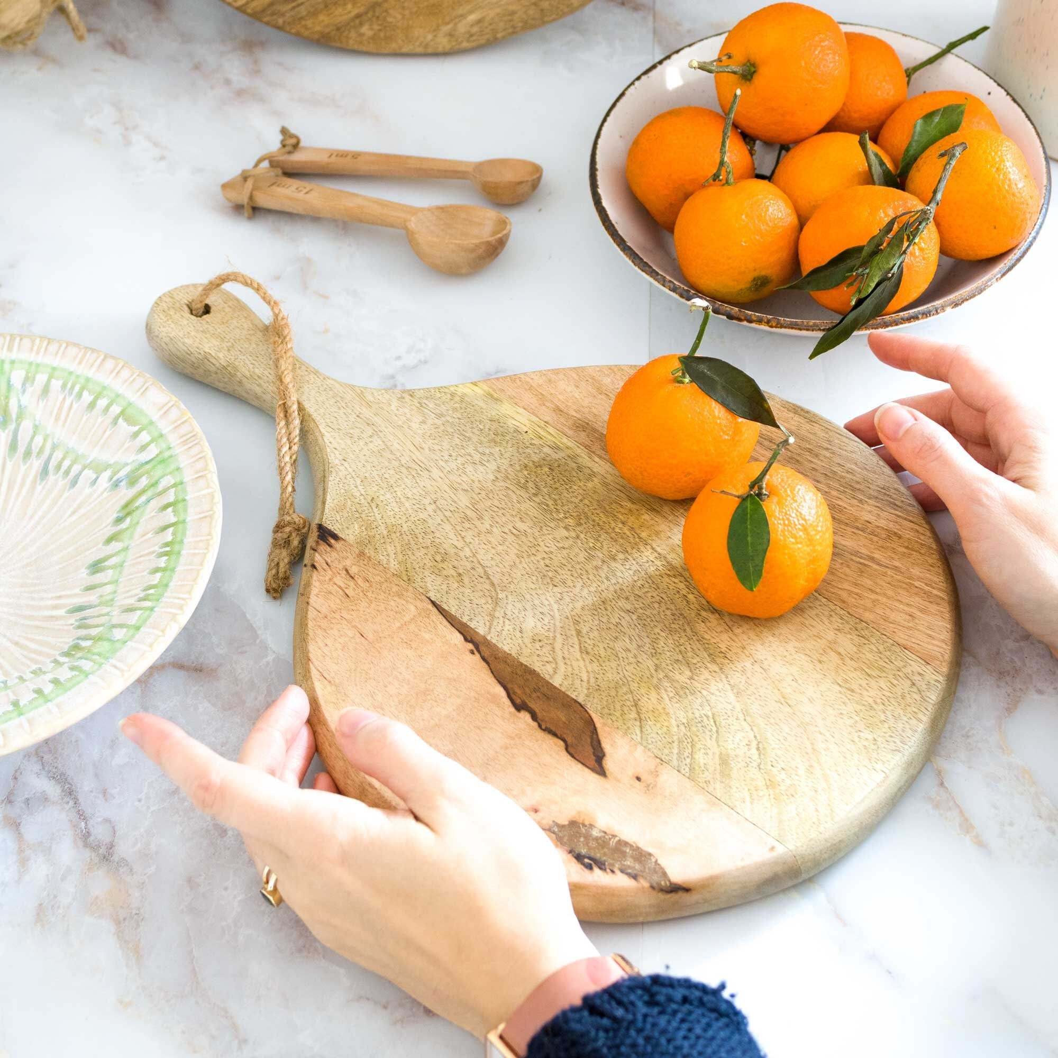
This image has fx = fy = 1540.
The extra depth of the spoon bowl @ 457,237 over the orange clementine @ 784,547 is 174 mm.
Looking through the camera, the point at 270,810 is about 502 mm away.
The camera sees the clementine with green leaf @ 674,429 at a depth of 591 mm.
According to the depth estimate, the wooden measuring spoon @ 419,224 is 742 mm from the camera.
